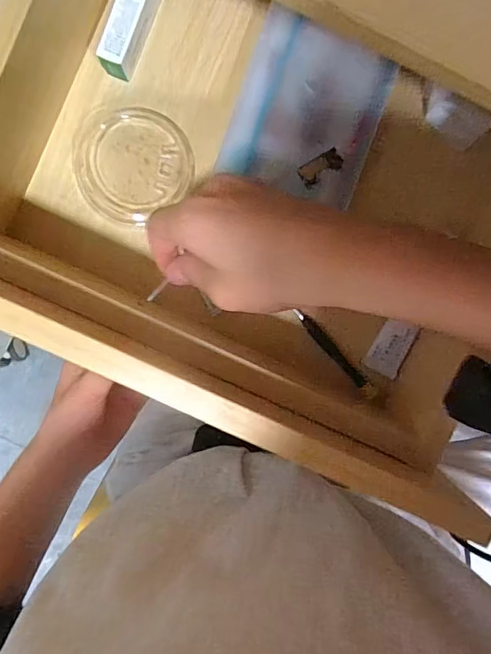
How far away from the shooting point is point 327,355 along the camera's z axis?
363 millimetres

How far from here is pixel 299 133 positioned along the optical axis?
344 mm

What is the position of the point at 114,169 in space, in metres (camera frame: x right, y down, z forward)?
(-0.101, -0.122, 0.353)

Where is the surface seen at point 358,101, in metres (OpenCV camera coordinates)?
(0.084, -0.167, 0.338)

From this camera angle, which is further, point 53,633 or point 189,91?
point 189,91

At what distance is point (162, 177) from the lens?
351mm

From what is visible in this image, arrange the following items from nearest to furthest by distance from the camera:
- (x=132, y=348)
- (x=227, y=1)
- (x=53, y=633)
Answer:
(x=53, y=633), (x=132, y=348), (x=227, y=1)

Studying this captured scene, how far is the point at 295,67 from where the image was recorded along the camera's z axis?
1.117 ft

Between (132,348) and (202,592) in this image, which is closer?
(202,592)

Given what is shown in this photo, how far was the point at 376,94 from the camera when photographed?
336 millimetres

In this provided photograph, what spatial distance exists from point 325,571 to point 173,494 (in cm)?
13.2

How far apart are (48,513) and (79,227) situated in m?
0.216

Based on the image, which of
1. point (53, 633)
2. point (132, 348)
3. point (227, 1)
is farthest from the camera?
point (227, 1)

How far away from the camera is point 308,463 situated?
0.834 ft

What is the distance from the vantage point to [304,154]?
34.2 cm

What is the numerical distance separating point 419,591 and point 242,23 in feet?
1.298

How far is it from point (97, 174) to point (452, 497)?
0.335 metres

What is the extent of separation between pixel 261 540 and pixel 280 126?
29.5 centimetres

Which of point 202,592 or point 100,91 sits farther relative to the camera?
point 100,91

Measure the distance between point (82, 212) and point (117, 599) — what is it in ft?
0.868

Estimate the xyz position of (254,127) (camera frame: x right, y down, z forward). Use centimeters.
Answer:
(0.7, -15.0, 34.4)

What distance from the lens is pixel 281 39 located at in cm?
33.7

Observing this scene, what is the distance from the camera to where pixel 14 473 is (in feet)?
1.070
